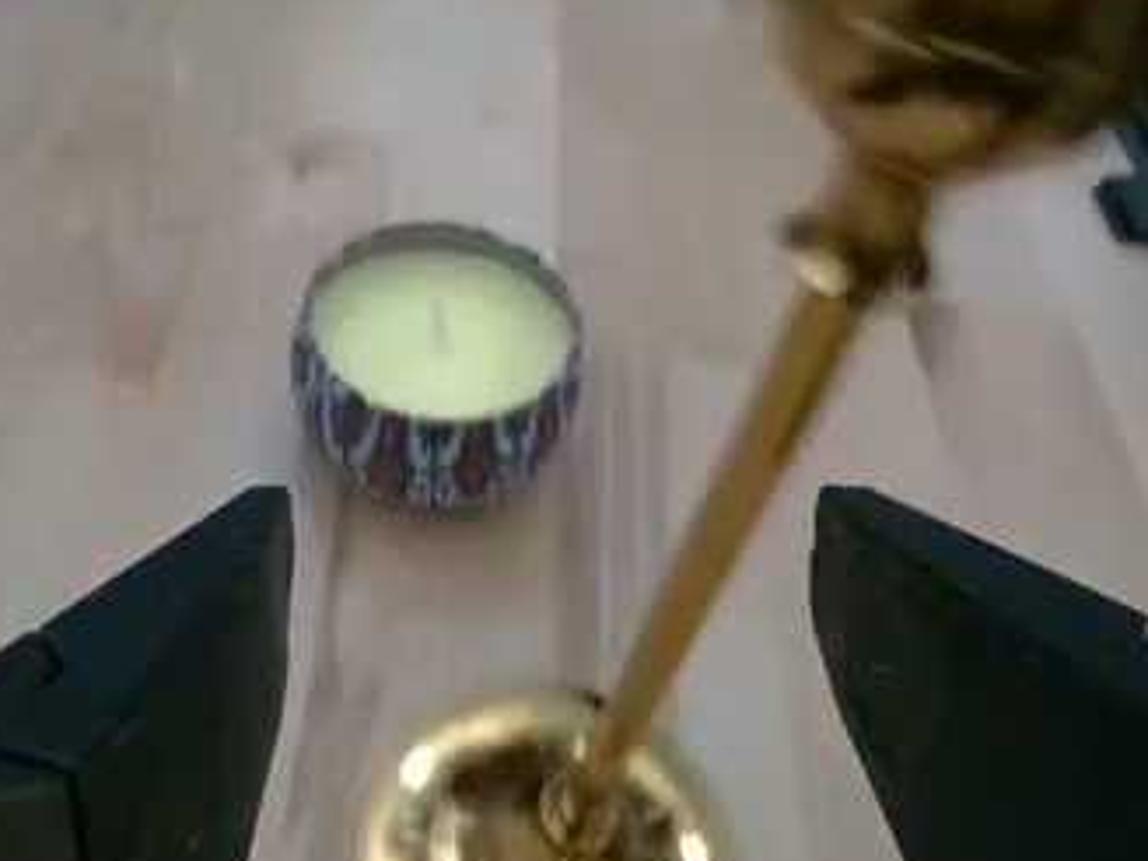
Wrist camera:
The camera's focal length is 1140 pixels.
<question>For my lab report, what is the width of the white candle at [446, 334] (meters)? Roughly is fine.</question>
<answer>0.06</answer>
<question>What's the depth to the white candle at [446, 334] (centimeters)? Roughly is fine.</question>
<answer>24</answer>
